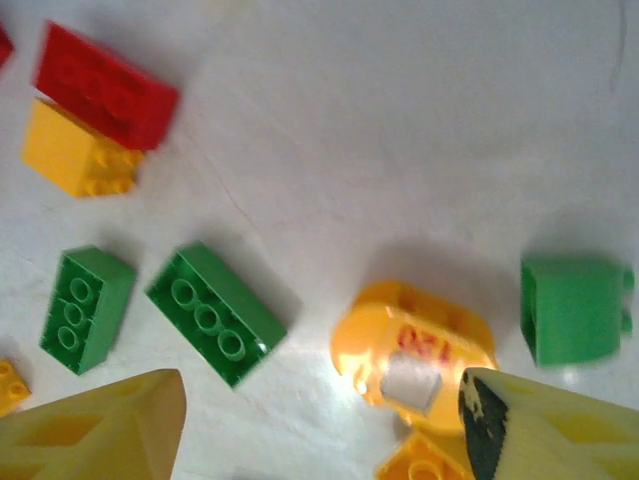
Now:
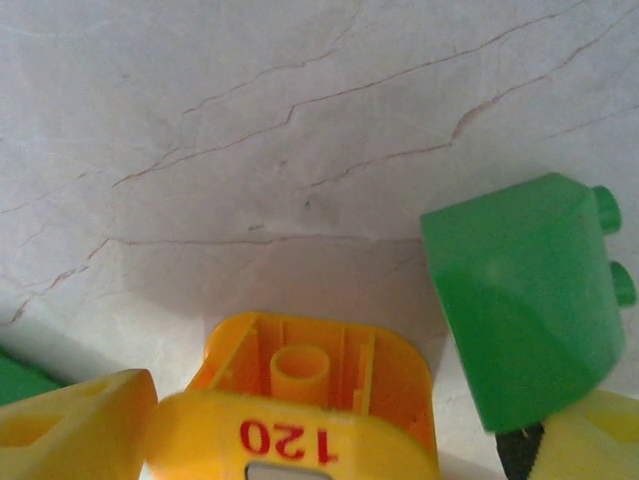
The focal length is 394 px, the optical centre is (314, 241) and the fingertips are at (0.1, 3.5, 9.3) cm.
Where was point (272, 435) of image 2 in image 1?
[418, 337]
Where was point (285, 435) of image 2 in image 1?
[425, 339]
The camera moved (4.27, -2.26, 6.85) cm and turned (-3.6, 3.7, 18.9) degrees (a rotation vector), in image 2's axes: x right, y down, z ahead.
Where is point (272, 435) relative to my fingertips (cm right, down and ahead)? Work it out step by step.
In image 1: (418, 337)
Lens distortion: small
Without the rotation = (418, 337) rotated by (3.6, -3.7, -18.9) degrees = (411, 277)
Parallax in y = 277 − 435 = -158 px
Pixels from centre = 277 − 241 = 36 px
Depth = (focal length × move down − pixels from centre × move ahead) / parallax = (394 × (-2.26) − 36 × 6.85) / (-158) = (-890.44 − 246.6) / (-158) = -1137.04 / (-158) = 7.2 cm
Right of the camera = (x − centre x) × depth / focal length = (272 − 314) × 7.2 / 394 = -0.8 cm
Down from the camera = (y − centre y) × depth / focal length = (435 − 241) × 7.2 / 394 = 3.5 cm
Offset = (right, down, depth) − fingertips = (-0.8, 3.5, 7.2) − (0.1, 3.5, 9.3) = (-0.9, 0.0, -2.1) cm
Would closing now pinch that exact spot? yes
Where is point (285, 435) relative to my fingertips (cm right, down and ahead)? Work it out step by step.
In image 1: (425, 339)
Lens distortion: small
Without the rotation = (425, 339) rotated by (3.6, -3.7, -18.9) degrees = (418, 276)
Parallax in y = 276 − 435 = -159 px
Pixels from centre = 276 − 241 = 35 px
Depth = (focal length × move down − pixels from centre × move ahead) / parallax = (394 × (-2.26) − 35 × 6.85) / (-159) = (-890.44 − 239.75) / (-159) = -1130.19 / (-159) = 7.1 cm
Right of the camera = (x − centre x) × depth / focal length = (285 − 314) × 7.1 / 394 = -0.5 cm
Down from the camera = (y − centre y) × depth / focal length = (435 − 241) × 7.1 / 394 = 3.5 cm
Offset = (right, down, depth) − fingertips = (-0.5, 3.5, 7.1) − (0.1, 3.5, 9.3) = (-0.6, 0.0, -2.2) cm
Would closing now pinch that exact spot? yes
